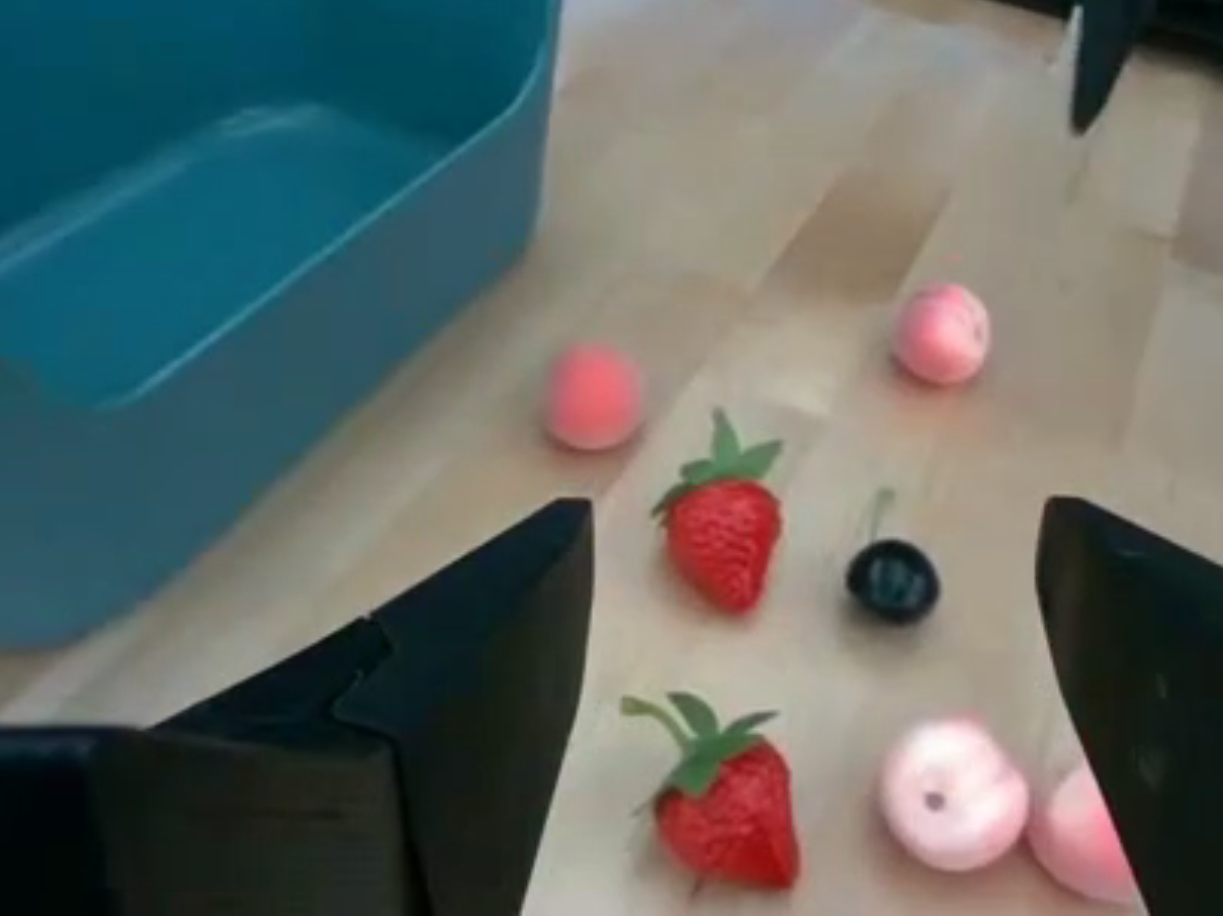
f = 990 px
Input: What width must the gripper clear to close on the pink ball at pixel <945, 313>? I need it in cm. Tell me briefly.
Output: Around 3.1 cm across.
Input: Tell me the width of the dark berry at pixel <890, 571> in the real world. I need it in cm. Tell me briefly.
Output: About 2.4 cm, judging by the image.
Input: Can you tell me whether the dark berry at pixel <890, 571> or the pink ball at pixel <945, 313> is closer to the camera? Tell me briefly.
Output: The dark berry.
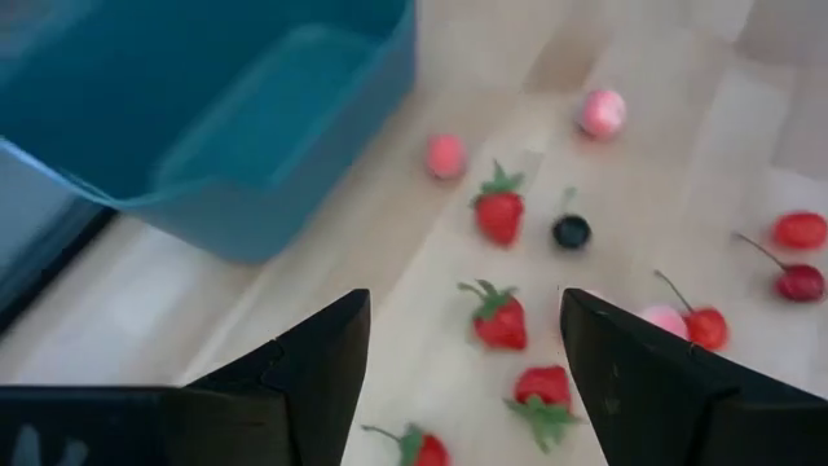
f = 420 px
Input: Can you tell me whether the strawberry at pixel <498, 321> or the pink ball at pixel <602, 118> is closer to the camera? Tell me briefly.
Output: The strawberry.
